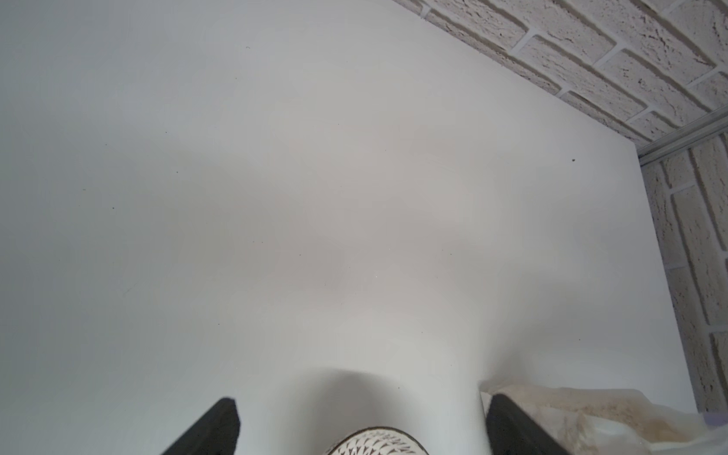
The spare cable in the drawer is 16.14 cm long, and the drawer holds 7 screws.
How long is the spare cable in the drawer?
16.14 cm
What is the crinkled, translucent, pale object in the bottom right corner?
It looks like a plastic bag.
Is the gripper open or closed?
The gripper is open.
Which lies at the greater depth: the point at (79, 391) or the point at (443, 433)?
That's the point at (443, 433).
Distance from camera: which is greater, the point at (126, 226) or the point at (515, 174)?
The point at (515, 174) lies farther out.
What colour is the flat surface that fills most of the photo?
White
